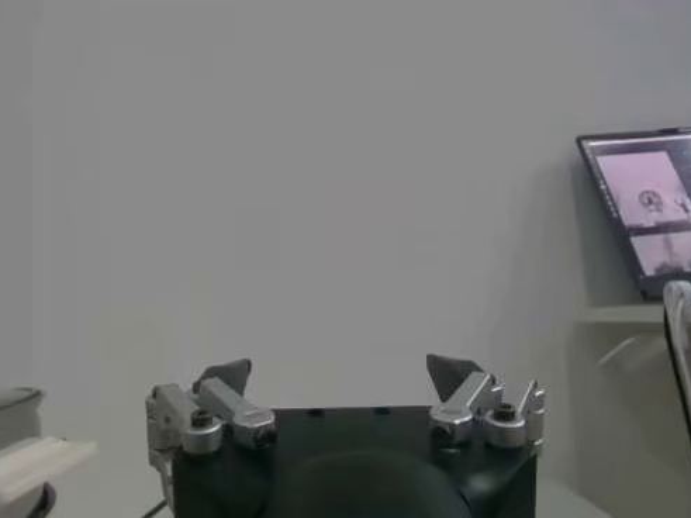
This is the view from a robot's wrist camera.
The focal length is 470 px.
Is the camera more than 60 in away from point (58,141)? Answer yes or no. No
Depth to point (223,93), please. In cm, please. It's 64.3 cm away.
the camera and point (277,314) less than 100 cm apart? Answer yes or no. Yes
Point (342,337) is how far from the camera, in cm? Somewhere near 62.3 cm.
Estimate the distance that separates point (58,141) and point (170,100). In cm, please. Close to 16.1 cm.
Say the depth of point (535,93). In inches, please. Looks like 27.1 in.
